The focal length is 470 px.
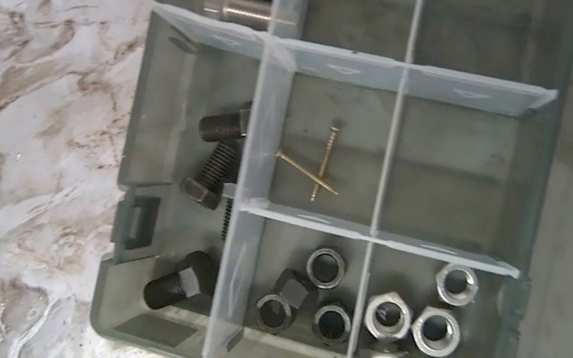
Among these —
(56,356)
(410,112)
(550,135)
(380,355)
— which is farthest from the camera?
(56,356)

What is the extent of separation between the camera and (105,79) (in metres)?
0.297

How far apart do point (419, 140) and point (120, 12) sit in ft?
0.632

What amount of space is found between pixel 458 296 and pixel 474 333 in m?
0.022

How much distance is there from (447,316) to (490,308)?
0.026 metres

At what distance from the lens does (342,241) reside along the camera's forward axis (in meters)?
0.263

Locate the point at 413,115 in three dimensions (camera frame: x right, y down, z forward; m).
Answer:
(0.071, -0.032, 0.257)

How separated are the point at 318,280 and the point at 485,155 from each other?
0.110 metres

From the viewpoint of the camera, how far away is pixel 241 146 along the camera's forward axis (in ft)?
0.899

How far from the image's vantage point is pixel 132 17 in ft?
0.966

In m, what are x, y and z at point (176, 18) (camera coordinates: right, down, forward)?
(-0.053, -0.073, 0.239)

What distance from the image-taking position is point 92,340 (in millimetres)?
294

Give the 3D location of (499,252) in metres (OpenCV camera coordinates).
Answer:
(0.111, 0.036, 0.236)

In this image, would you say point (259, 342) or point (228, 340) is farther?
point (259, 342)

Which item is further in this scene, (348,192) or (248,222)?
(348,192)

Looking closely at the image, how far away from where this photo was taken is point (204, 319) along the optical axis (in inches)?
10.97

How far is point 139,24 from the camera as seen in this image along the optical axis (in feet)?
0.963

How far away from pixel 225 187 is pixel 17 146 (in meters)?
0.147

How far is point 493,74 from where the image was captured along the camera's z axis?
0.248 m

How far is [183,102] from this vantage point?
0.934ft

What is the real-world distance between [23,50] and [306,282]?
0.223m

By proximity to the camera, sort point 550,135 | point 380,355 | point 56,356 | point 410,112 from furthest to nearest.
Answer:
point 56,356, point 410,112, point 380,355, point 550,135
